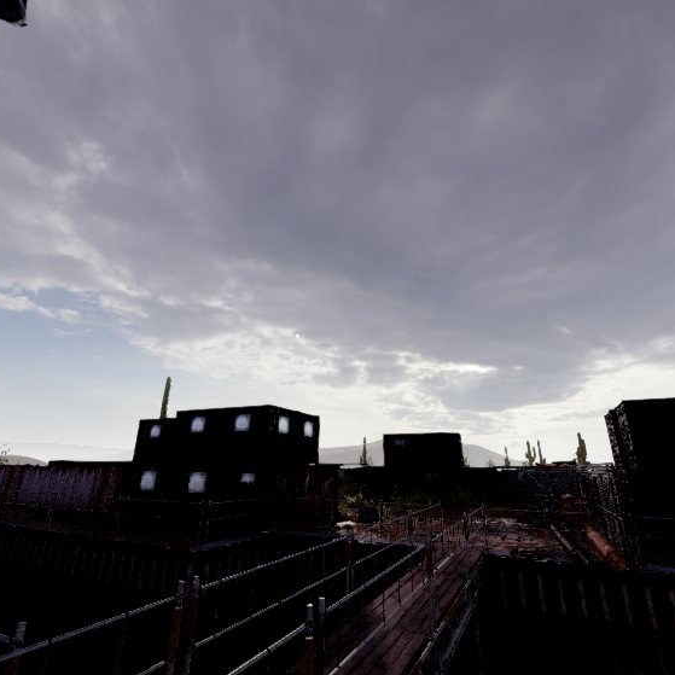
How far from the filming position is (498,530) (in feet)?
55.4

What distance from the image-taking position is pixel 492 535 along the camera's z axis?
15.4 metres

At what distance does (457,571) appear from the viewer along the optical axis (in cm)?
990

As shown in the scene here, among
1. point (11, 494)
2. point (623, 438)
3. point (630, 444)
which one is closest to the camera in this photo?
point (630, 444)

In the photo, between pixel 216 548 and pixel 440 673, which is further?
pixel 216 548

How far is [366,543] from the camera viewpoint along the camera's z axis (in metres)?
13.7

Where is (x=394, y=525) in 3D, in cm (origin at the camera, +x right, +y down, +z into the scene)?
(258, 866, 1782)

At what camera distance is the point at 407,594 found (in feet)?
26.6

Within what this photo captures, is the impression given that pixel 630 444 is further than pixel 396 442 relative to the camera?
No

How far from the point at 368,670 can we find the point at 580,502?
51.4ft

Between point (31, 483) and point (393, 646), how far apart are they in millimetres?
22563

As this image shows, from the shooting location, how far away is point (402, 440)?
32.1m

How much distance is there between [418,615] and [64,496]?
19.2m

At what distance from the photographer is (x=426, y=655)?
5763 mm

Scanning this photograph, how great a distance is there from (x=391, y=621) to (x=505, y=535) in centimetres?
1085

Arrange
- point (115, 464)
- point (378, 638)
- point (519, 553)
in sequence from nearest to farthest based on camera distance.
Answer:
point (378, 638), point (519, 553), point (115, 464)

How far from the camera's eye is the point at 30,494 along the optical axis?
20.2 meters

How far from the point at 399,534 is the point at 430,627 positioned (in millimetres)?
9348

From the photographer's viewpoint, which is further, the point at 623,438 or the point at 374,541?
the point at 623,438

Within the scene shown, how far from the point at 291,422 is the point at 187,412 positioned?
5.64 meters

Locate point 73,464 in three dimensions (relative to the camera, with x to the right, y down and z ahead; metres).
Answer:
(-13.34, 6.47, 19.49)

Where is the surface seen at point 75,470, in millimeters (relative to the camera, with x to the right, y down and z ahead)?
(-12993, 6656, 19164)

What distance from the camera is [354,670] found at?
201 inches
